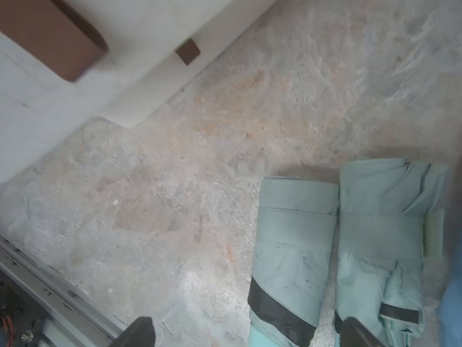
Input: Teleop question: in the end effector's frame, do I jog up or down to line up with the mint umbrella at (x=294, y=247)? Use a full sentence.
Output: In the end effector's frame, pointing straight at the mint umbrella at (x=294, y=247) requires the gripper to move down.
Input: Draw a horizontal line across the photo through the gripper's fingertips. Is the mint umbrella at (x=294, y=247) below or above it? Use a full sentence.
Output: In the photo, the mint umbrella at (x=294, y=247) is above the gripper's fingertips.
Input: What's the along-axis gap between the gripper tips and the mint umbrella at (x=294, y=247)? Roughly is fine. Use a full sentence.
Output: Along the tool axis, the mint umbrella at (x=294, y=247) sits beyond the tool tip by 10 cm.
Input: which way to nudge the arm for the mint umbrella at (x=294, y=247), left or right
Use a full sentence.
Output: For alignment with the mint umbrella at (x=294, y=247), the direction of travel is right.
